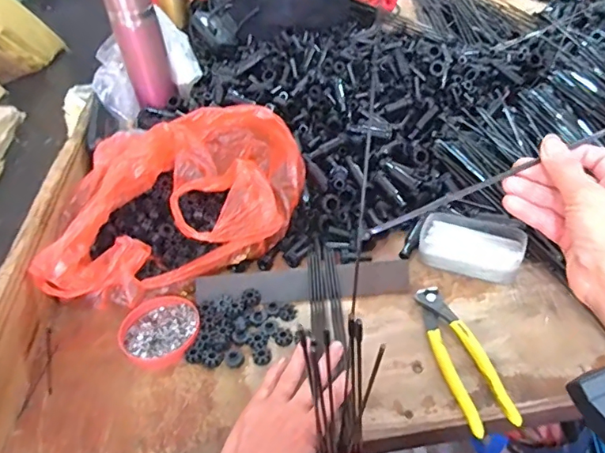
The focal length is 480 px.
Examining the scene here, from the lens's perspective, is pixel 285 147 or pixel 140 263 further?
pixel 285 147

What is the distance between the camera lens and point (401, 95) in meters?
0.771

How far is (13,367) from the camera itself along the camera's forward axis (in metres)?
0.485

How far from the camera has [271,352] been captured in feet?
1.649

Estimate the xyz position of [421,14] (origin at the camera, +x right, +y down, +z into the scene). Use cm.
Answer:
(29.1, -51.2, 116.9)

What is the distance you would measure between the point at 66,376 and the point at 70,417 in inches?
1.99

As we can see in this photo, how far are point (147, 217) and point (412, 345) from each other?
36.7 cm

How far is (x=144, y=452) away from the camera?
43.8 cm

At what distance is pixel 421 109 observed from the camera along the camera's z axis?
0.759 metres

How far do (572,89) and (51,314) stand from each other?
714 mm

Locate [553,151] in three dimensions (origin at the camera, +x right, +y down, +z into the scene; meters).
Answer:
(0.188, -0.056, 0.348)

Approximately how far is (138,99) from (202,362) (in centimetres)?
48.0

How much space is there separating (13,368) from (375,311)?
0.362 m

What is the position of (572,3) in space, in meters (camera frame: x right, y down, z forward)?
(0.624, -0.514, 1.082)

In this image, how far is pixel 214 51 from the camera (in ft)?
2.910

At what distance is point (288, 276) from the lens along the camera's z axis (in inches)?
21.85

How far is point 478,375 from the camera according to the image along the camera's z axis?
45.5 centimetres

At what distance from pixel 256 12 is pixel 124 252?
53.5 centimetres

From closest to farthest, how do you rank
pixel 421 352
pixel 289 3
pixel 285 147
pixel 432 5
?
pixel 421 352 → pixel 285 147 → pixel 289 3 → pixel 432 5

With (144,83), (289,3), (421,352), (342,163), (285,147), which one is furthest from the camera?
(289,3)

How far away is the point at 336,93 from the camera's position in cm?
77.0

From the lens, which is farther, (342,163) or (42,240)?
(342,163)

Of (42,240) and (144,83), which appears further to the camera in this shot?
(144,83)
